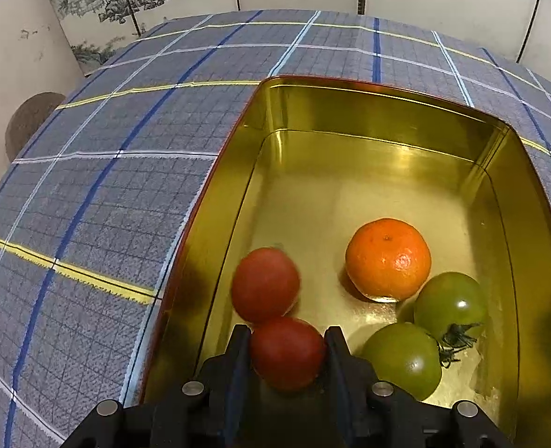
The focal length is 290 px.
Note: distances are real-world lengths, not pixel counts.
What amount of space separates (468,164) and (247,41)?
0.312m

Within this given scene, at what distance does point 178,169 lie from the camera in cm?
20.1

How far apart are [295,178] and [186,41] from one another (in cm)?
35.3

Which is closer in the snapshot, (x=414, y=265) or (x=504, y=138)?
(x=414, y=265)

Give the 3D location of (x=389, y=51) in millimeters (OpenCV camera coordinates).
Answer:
(141, -226, 301)

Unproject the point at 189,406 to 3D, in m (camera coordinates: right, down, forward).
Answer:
(-0.024, 0.048, 0.063)

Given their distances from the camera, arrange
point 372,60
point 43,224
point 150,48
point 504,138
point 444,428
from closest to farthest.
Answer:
point 444,428, point 504,138, point 43,224, point 372,60, point 150,48

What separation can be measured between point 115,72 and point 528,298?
1.735 feet

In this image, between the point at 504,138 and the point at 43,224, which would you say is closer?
the point at 504,138

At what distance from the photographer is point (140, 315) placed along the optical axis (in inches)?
5.63

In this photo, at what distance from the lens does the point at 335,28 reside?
1.154 feet

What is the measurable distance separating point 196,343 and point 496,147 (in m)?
0.228

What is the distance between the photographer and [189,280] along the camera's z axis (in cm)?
11.2

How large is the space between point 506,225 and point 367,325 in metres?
0.123

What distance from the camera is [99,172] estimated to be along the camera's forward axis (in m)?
0.214

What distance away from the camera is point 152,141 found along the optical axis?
0.225m

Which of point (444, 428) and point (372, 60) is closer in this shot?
point (444, 428)

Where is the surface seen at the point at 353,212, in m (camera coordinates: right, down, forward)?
(0.046, -0.007, 0.166)

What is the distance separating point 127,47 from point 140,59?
127 mm

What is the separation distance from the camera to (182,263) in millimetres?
104

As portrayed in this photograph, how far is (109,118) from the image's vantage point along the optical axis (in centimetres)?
26.5

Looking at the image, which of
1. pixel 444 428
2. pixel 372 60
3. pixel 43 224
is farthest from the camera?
pixel 372 60

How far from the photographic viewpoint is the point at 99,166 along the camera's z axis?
22.0cm
